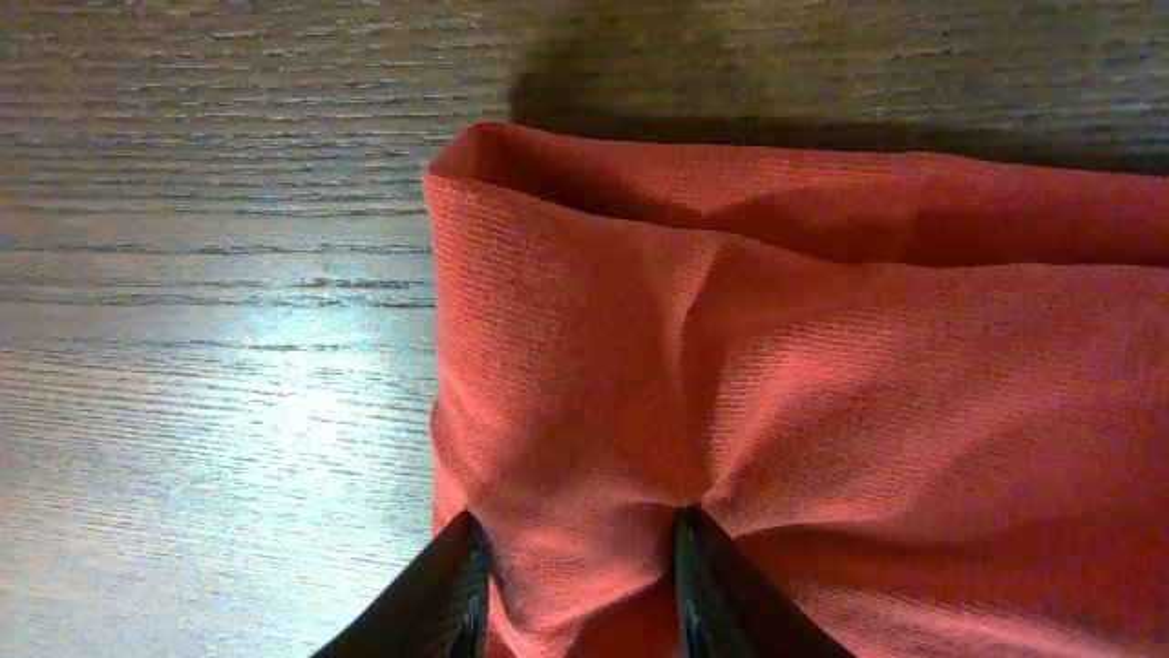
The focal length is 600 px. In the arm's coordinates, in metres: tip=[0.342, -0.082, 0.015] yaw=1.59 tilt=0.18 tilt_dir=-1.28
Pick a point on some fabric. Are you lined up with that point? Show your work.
Fabric: at (830, 344)
Spot straight below the gripper: (580, 540)
Offset right in the image: about 0.034 m
Offset up in the image: about 0.033 m
Image right, in the arm's axes = (cos(yaw), sin(yaw)) = (cos(1.59), sin(1.59)) = (-0.019, 1.000)
Image up, in the arm's axes = (-sin(yaw), cos(yaw)) = (-1.000, -0.019)
Move = offset right * image right + offset up * image up = 0.034 * (-0.019, 1.000) + 0.033 * (-1.000, -0.019) = (-0.034, 0.033) m
Goal = tip + move = (0.342, -0.082) + (-0.034, 0.033) = (0.308, -0.049) m
Distance to move = sqrt((-0.034)^2 + 0.033^2) = 0.047 m
Lined up (within 0.02 m)? 0.047 >= 0.02, so no
